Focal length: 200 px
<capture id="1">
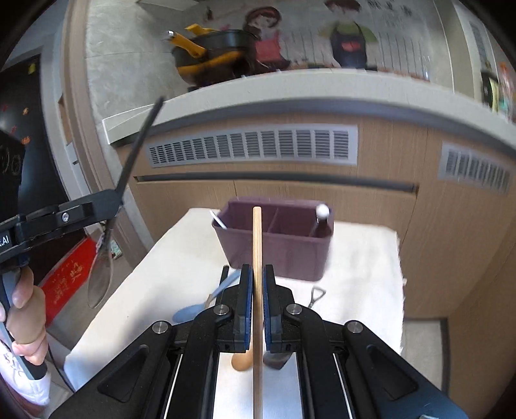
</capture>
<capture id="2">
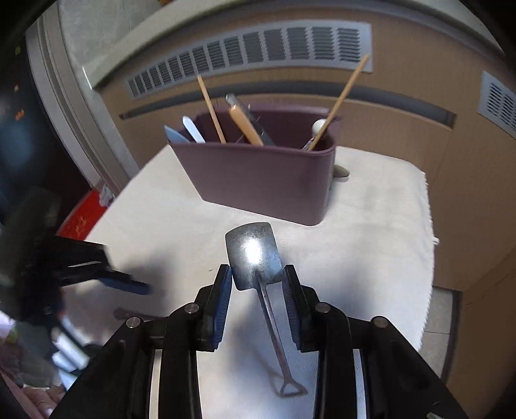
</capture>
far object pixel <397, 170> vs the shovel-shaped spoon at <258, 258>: pixel <397, 170>
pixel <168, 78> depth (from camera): 33cm
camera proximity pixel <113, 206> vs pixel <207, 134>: pixel <207, 134>
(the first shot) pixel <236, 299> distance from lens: 9cm
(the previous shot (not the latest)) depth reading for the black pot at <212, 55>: 44cm
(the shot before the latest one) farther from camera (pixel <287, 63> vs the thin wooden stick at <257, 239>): pixel <287, 63>
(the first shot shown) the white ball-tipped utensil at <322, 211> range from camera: 29cm
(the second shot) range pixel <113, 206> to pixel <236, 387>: 39cm
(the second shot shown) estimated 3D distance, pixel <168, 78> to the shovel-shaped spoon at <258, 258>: 43cm
